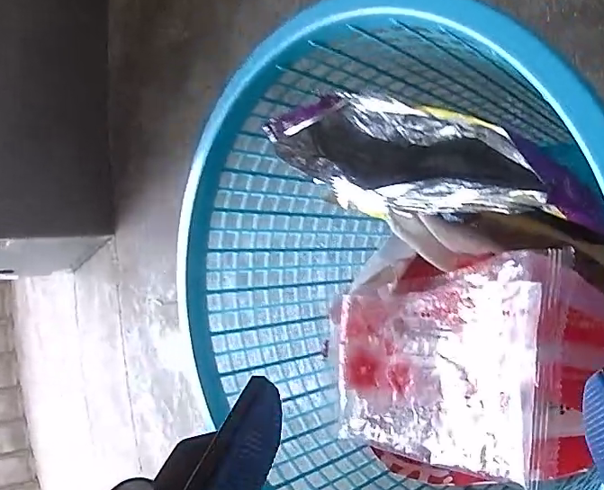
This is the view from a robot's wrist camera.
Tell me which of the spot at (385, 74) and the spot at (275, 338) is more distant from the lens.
The spot at (275, 338).
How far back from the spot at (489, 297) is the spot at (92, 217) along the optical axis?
758 mm.
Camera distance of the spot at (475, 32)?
142 mm.
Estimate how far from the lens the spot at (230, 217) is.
293 mm.
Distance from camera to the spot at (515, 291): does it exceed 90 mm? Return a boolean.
True
